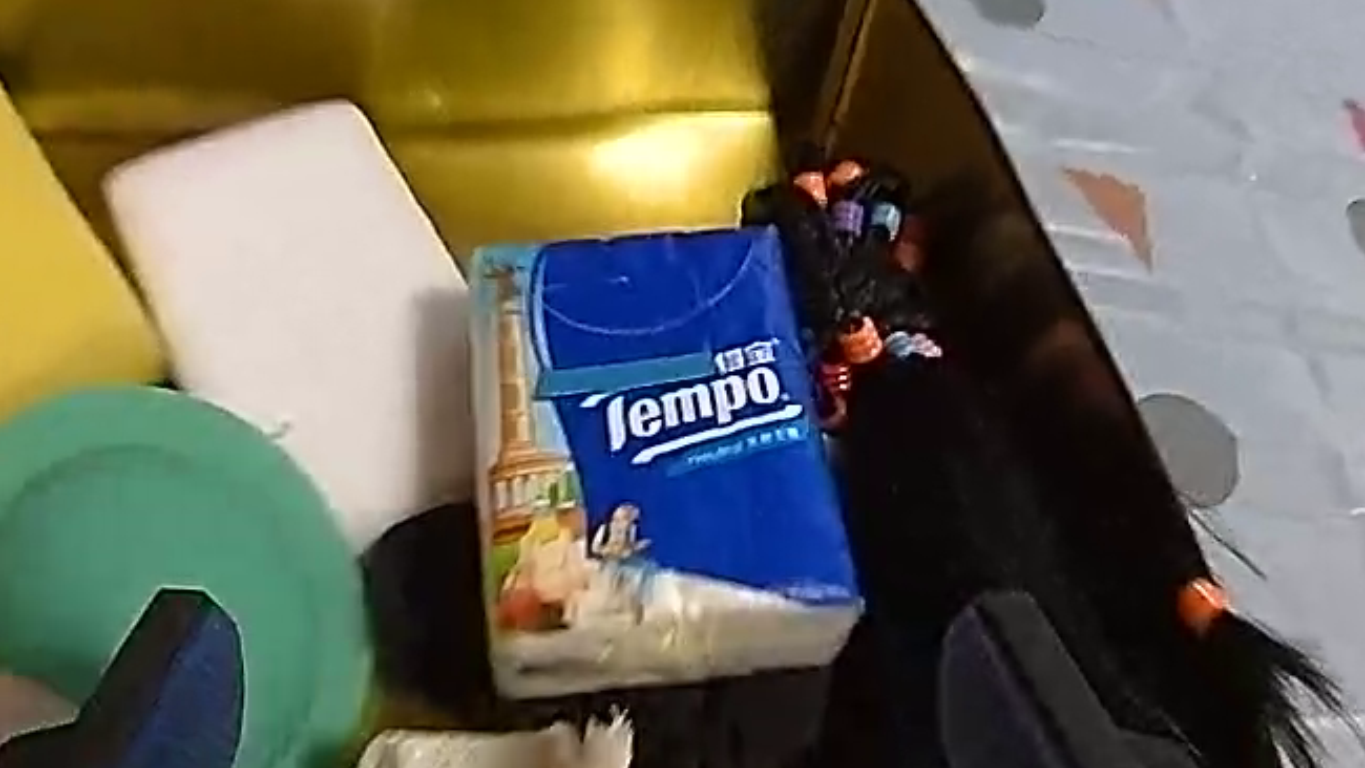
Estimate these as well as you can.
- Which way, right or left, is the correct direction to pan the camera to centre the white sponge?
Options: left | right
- left
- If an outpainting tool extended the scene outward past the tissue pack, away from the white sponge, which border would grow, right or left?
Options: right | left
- right
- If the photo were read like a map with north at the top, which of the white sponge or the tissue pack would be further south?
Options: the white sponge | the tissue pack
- the tissue pack
